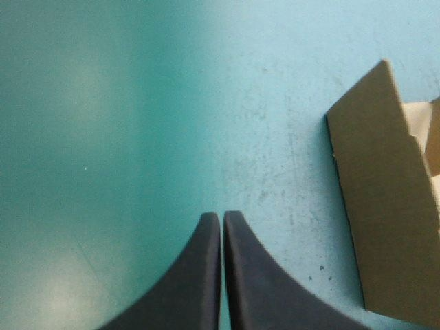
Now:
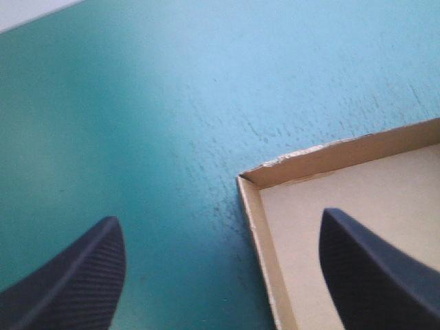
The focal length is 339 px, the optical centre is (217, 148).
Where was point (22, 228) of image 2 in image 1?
[149, 82]
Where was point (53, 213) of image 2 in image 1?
[187, 80]
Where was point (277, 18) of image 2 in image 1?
out of view
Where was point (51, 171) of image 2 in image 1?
[199, 38]
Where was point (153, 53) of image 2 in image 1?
out of view
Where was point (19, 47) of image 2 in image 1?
out of view
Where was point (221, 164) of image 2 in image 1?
hidden
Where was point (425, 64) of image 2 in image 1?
out of view
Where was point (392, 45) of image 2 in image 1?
out of view
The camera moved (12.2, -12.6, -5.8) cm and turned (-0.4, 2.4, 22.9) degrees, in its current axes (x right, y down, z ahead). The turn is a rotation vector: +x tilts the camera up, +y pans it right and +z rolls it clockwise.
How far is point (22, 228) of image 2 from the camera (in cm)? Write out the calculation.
Match in image 1: (149, 82)
Lens distortion: small
Corrected for the turn = (149, 82) rotated by (0.4, -2.4, -22.9) degrees = (113, 114)
Disparity in y = 114 - 228 = -114 px
Pixels from centre = 114 - 148 = -34 px
Depth = (focal length * move down - pixels from centre * move ahead) / disparity = (339 * (-12.6) - (-34) * (-5.8)) / (-114) = (-4271.4 - 197.2) / (-114) = -4468.6 / (-114) = 39.2 cm
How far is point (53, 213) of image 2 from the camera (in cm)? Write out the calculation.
Match in image 1: (187, 80)
Lens distortion: small
Corrected for the turn = (187, 80) rotated by (0.4, -2.4, -22.9) degrees = (148, 97)
Disparity in y = 97 - 213 = -116 px
Pixels from centre = 97 - 148 = -51 px
Depth = (focal length * move down - pixels from centre * move ahead) / disparity = (339 * (-12.6) - (-51) * (-5.8)) / (-116) = (-4271.4 - 295.8) / (-116) = -4567.2 / (-116) = 39.4 cm
